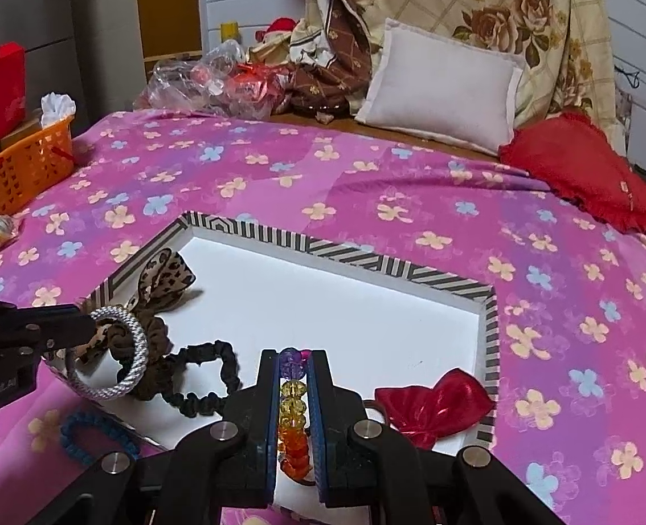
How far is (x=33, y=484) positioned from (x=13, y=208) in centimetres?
52.7

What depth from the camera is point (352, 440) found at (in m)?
0.07

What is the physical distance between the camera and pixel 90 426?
0.664ft

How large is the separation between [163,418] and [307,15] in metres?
1.12

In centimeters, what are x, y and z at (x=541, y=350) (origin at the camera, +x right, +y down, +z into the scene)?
(21.3, 8.2, 28.5)

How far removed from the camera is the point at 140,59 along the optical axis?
1.22 meters

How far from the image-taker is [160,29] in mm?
1103

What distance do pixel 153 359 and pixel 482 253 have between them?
1.219 ft

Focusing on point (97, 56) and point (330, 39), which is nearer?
point (330, 39)

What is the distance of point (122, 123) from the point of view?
0.74 meters

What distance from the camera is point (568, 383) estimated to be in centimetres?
25.4

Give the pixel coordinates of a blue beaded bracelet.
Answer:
[82, 431]

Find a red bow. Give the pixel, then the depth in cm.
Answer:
(436, 404), 21.8 cm

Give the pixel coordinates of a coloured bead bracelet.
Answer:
[294, 415]

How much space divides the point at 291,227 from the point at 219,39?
1109 mm

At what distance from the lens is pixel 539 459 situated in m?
0.20

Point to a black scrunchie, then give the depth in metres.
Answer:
(204, 381), 0.248 metres

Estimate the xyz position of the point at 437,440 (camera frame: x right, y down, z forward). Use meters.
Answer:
(0.077, 0.115, 0.201)

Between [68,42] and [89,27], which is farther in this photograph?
[89,27]

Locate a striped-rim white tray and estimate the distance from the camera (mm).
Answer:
(490, 324), 272 mm

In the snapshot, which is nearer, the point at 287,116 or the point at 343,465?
the point at 343,465

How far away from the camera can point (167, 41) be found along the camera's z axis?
44.59 inches
